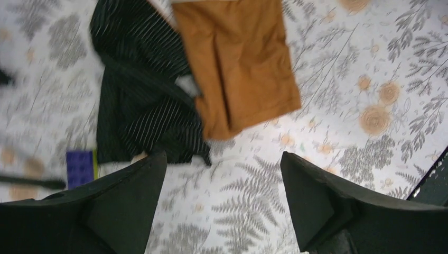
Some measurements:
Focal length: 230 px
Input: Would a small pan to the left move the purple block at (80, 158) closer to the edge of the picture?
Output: no
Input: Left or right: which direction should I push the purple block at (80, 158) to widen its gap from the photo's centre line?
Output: left
